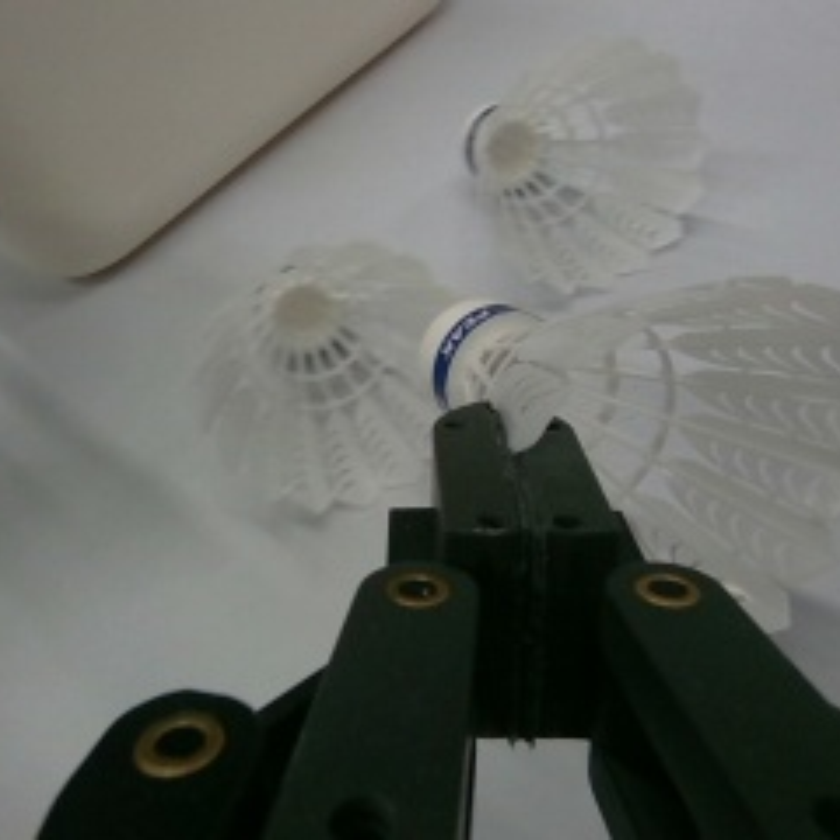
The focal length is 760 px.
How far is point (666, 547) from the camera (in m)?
0.132
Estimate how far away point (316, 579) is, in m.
0.178
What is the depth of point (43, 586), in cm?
20.3
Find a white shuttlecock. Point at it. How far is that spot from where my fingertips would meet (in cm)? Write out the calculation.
Where the fingertips would meet: at (489, 463), depth ≈ 11.2 cm
White shuttlecock: at (586, 145), depth ≈ 22.9 cm
Forward = object depth − fingertip depth = 22.9 − 11.2 = 11.7 cm
Right of the fingertips ≈ 3.9 cm
Down from the fingertips ≈ -8.9 cm
Straight-line distance = √(forward² + right² + down²) = √(11.7² + 3.9² + (-8.9)²) = 15.2 cm
